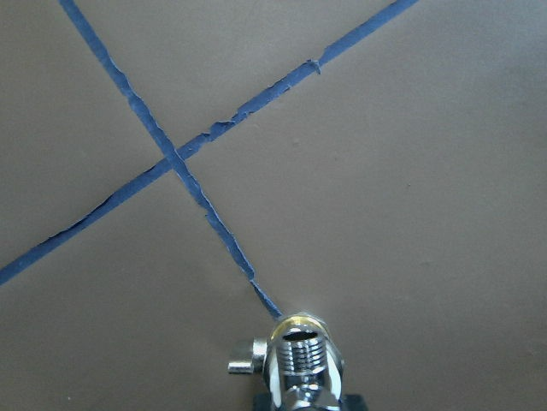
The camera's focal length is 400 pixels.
Question: Relative to the camera, is the chrome threaded pipe at (301, 360) nearer than the point at (238, 145)? Return JSON.
Answer: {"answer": true}

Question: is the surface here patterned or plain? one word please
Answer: plain

Question: Range to the point at (381, 20), in cm? Return JSON.
Answer: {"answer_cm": 29.9}

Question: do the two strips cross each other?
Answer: yes, they cross

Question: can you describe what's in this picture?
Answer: a plain grey-brown surface is seen from above, with two strips of ragged blue tape crossing each other on the left side. at the bottom edge there's a shiny metal fitting with a threaded part and a short stub sticking out to the left.

